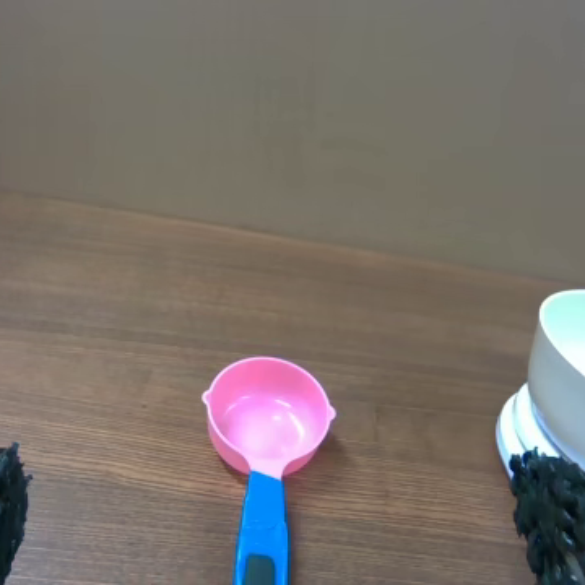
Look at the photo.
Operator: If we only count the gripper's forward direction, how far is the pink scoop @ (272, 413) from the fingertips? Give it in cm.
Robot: 20.4
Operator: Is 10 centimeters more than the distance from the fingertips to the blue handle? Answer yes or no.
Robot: No
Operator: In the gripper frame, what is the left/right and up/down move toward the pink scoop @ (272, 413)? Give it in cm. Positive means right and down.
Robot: [-0.6, 14.9]
